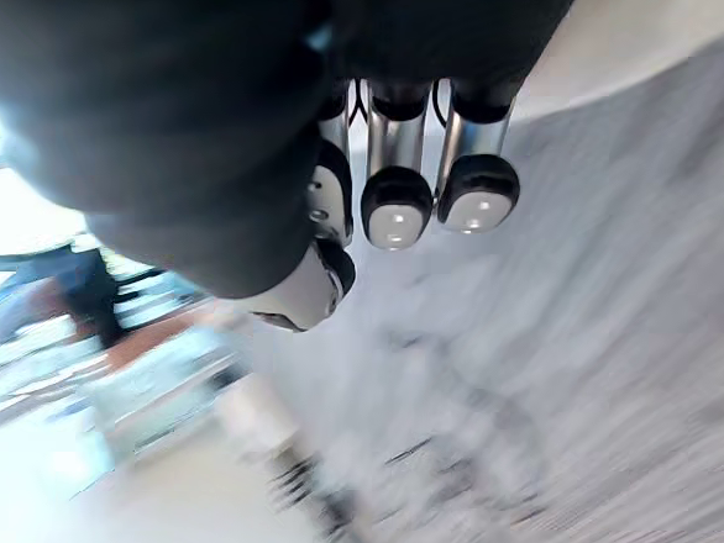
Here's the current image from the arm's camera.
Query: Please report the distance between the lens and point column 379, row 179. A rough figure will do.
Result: 114 millimetres.
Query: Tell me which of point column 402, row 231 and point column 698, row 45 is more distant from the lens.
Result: Point column 698, row 45.
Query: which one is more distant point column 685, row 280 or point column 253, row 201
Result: Point column 685, row 280.
